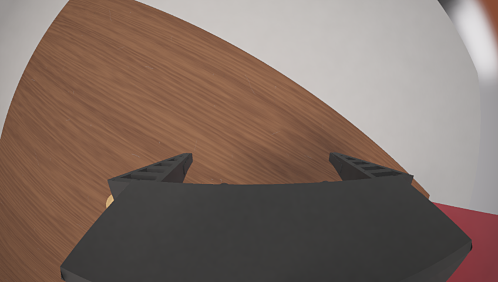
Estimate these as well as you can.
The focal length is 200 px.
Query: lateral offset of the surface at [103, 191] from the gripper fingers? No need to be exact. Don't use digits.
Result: Left by one hundred seventy-six millimetres.
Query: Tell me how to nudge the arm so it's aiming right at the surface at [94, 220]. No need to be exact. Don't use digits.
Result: Left by one hundred ninety-six millimetres / down by one hundred two millimetres.
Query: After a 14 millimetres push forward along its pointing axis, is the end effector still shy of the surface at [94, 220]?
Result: Yes.
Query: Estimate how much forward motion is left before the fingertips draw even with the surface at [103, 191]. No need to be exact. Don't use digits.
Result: Forty-nine millimetres.
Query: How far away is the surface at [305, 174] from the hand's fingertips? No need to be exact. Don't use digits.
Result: One hundred thirty-seven millimetres.
